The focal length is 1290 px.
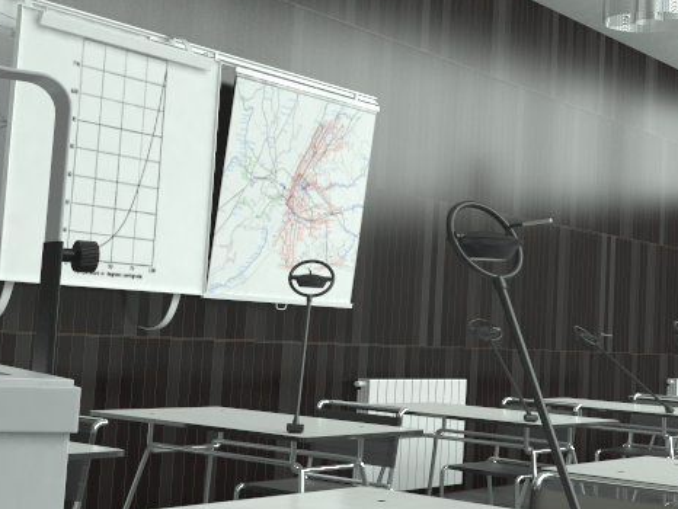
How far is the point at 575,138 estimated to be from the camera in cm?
937

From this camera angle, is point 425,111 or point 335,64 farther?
point 425,111

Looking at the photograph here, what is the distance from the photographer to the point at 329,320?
6.95 meters

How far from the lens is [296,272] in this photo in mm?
6570

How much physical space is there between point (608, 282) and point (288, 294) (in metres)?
3.98

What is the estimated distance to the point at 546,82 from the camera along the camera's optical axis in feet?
29.6

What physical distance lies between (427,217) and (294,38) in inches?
62.0

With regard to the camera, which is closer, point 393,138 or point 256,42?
point 256,42

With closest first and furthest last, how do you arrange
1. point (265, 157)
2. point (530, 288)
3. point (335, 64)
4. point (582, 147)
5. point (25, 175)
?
point (25, 175)
point (265, 157)
point (335, 64)
point (530, 288)
point (582, 147)

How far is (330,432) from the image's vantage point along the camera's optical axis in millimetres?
4056

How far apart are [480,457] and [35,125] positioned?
14.1 ft

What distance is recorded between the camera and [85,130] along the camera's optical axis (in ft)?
17.0

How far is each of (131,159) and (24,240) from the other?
2.24 feet

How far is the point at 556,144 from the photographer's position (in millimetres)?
9125

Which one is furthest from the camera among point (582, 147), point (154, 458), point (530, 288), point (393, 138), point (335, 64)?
point (582, 147)

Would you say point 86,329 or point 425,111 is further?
point 425,111

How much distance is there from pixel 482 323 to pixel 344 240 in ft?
5.70

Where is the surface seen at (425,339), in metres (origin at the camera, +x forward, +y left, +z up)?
(7.74, -0.51, -0.50)

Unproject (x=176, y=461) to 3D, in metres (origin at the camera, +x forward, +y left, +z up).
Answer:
(6.00, 0.75, -0.96)

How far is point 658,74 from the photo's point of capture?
10.6 meters

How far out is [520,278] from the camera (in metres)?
8.69

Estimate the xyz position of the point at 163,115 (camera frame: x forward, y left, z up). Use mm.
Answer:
(5556, 762, 605)

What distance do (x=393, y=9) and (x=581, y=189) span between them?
8.59 feet
